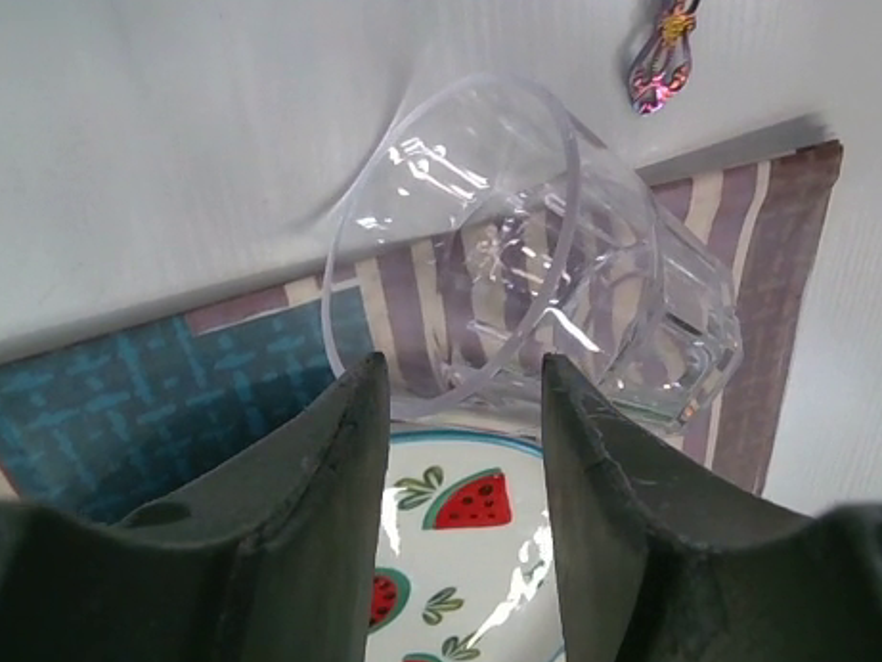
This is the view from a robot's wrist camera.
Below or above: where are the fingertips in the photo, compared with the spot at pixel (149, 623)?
above
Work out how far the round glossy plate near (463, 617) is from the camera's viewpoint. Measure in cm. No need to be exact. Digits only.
31
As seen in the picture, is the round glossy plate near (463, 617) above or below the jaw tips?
below
